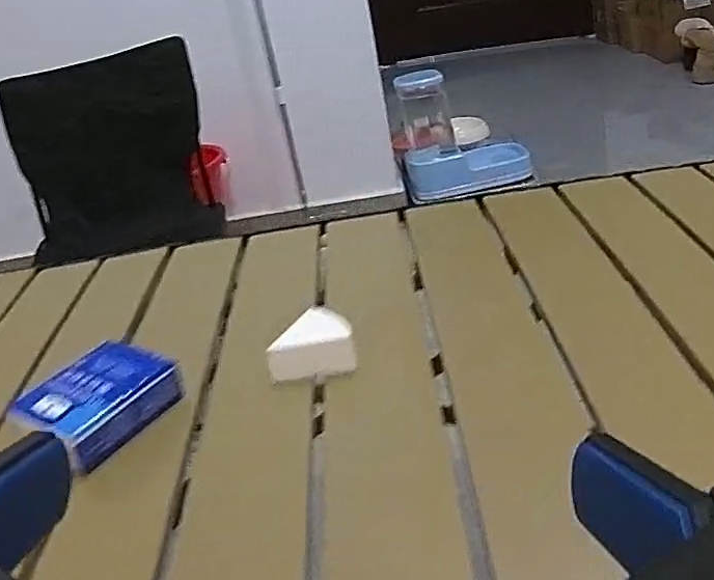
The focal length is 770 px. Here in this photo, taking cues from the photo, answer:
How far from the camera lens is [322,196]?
5.996 feet

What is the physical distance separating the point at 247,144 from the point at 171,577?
1572 mm

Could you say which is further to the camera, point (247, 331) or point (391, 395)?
point (247, 331)

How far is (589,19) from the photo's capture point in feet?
12.57

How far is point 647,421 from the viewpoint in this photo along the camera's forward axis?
310mm

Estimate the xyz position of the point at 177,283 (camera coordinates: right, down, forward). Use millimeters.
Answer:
(-124, -4, 528)

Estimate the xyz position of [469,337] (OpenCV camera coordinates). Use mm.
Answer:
(58, 25, 398)

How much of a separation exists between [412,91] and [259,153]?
0.39m

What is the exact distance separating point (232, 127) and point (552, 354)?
4.887 feet

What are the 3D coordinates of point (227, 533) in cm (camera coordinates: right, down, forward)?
(-5.1, 9.7, 29.3)

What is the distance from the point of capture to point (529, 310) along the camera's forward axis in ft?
1.36

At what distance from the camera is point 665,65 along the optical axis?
309.2 cm

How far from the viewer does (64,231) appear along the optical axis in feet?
4.34

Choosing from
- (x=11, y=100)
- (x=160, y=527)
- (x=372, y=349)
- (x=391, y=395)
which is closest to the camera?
(x=160, y=527)

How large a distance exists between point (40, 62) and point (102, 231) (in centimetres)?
64.2

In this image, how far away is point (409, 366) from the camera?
0.39 meters

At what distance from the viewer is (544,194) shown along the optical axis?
56.4 centimetres

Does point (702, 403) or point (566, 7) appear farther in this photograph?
point (566, 7)

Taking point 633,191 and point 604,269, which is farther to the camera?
point 633,191

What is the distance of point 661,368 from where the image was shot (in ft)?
1.12

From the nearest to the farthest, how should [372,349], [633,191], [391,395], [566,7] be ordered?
[391,395] → [372,349] → [633,191] → [566,7]

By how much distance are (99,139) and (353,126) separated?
0.67 m

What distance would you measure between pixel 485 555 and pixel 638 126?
2.42 meters
